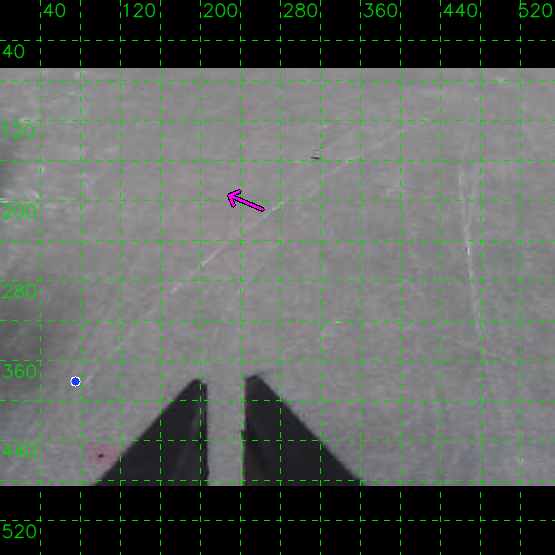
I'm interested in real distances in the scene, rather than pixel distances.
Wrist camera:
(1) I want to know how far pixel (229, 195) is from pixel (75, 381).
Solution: 160 millimetres.
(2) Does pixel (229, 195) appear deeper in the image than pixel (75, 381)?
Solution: Yep.
